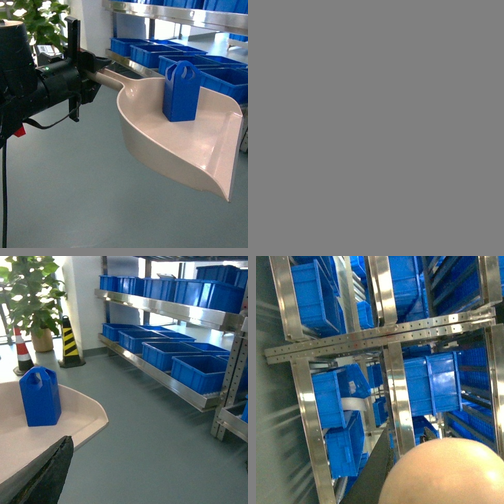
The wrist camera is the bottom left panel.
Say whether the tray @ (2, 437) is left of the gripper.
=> Yes
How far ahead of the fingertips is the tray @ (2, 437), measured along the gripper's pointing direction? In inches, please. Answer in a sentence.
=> Counting only the direction the gripper points, the tray @ (2, 437) is ahead of the jaw tips by 5.6 inches.
